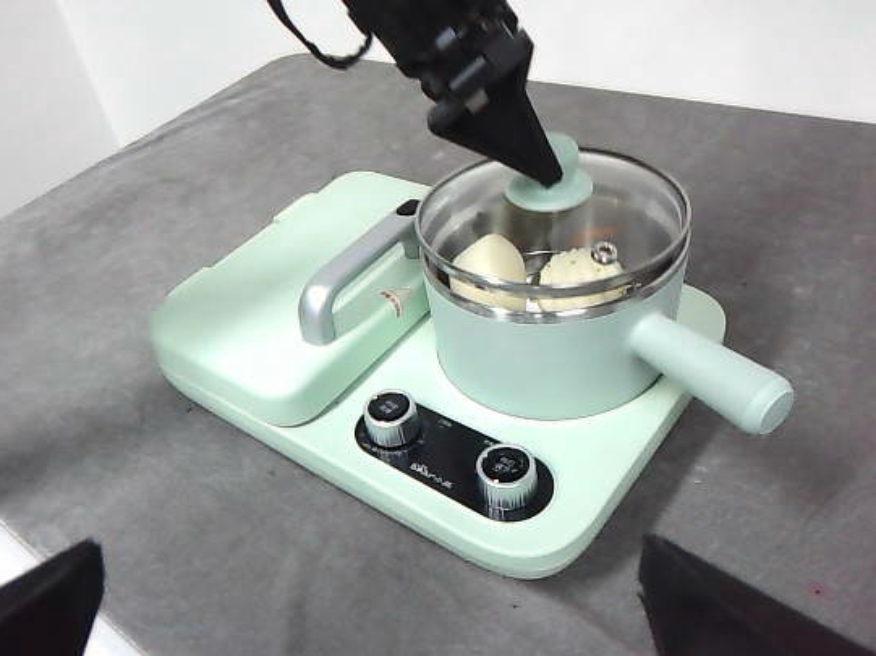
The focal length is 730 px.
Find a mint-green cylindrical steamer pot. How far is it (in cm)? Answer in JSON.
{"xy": [549, 360], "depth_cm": 41.4}
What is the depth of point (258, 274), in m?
0.56
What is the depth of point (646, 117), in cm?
79.7
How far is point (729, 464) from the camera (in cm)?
46.8
